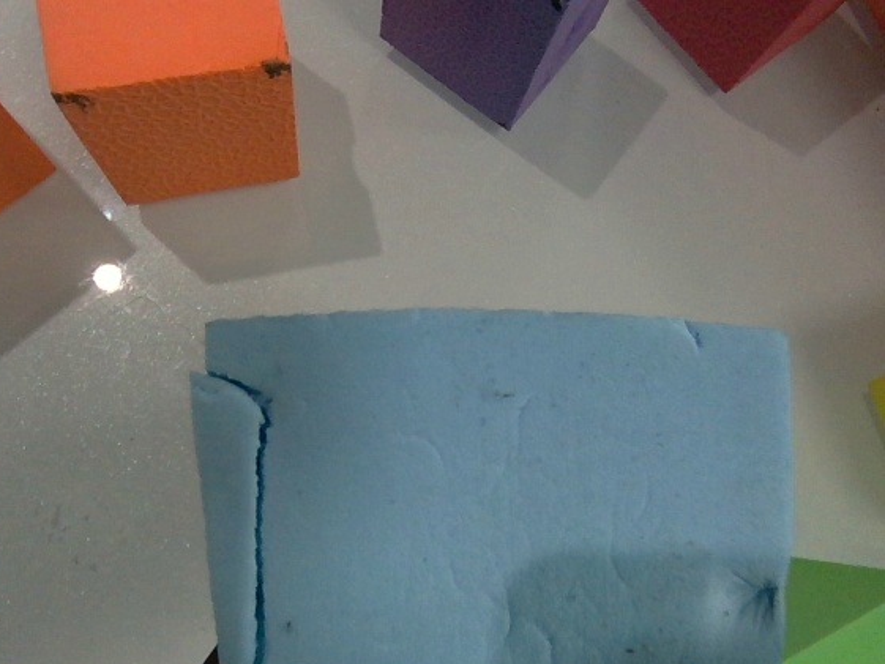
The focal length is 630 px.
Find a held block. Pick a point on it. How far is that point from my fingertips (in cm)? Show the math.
Where the fingertips would meet: pixel (435, 520), depth ≈ 10.2 cm
Held block: pixel (507, 521), depth ≈ 6.0 cm
Forward = object depth − fingertip depth = 6.0 − 10.2 = -4.2 cm
Right of the fingertips ≈ 0.3 cm
Down from the fingertips ≈ -0.9 cm
Straight-line distance = √(forward² + right² + down²) = √((-4.2)² + 0.3² + (-0.9)²) = 4.3 cm
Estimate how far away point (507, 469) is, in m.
0.060
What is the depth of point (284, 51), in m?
0.157
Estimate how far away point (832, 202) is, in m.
0.237
